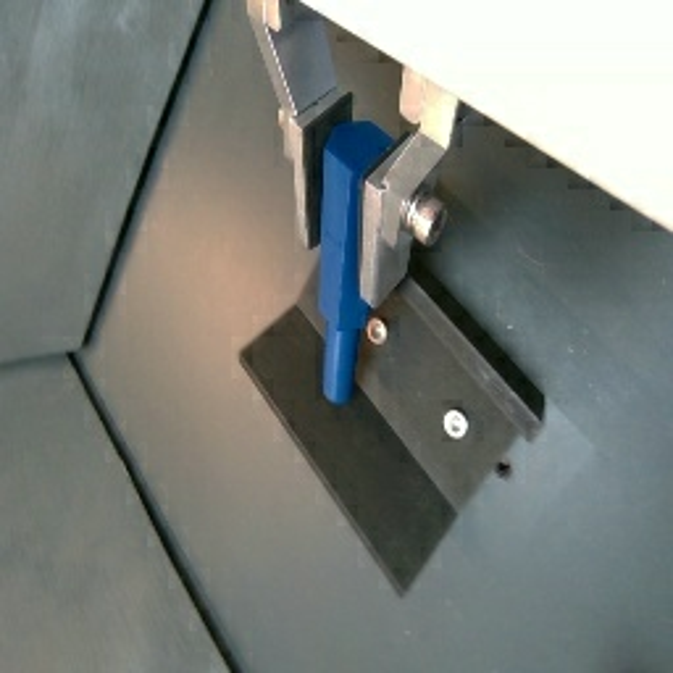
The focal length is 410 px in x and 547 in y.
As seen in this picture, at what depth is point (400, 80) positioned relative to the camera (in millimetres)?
209

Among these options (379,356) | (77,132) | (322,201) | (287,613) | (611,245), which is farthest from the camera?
(77,132)

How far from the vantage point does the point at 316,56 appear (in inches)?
4.82

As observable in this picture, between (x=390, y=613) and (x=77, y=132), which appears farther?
(x=77, y=132)

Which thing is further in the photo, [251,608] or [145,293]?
[145,293]

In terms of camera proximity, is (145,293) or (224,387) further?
(145,293)

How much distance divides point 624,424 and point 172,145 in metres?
0.292

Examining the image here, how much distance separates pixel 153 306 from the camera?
0.304 meters

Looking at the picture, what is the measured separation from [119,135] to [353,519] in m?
0.248

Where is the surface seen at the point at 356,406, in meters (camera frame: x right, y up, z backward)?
(0.014, -0.027, -0.213)

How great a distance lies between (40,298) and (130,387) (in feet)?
0.285

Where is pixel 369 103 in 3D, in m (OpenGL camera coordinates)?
(0.021, 0.093, -0.217)

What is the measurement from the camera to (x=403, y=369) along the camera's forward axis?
207 millimetres

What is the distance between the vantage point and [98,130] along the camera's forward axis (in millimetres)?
279

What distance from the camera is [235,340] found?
0.877 ft

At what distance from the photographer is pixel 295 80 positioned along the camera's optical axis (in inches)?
4.78

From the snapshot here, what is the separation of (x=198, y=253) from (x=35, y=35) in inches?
5.48

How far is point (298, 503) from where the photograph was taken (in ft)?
0.816

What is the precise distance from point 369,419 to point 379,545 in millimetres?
47

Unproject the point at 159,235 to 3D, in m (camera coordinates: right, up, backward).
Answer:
(-0.124, 0.055, -0.298)

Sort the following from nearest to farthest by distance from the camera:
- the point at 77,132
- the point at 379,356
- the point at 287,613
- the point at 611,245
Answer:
the point at 611,245 < the point at 379,356 < the point at 287,613 < the point at 77,132

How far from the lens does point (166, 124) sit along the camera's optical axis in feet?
0.950

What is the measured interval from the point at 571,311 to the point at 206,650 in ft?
0.891
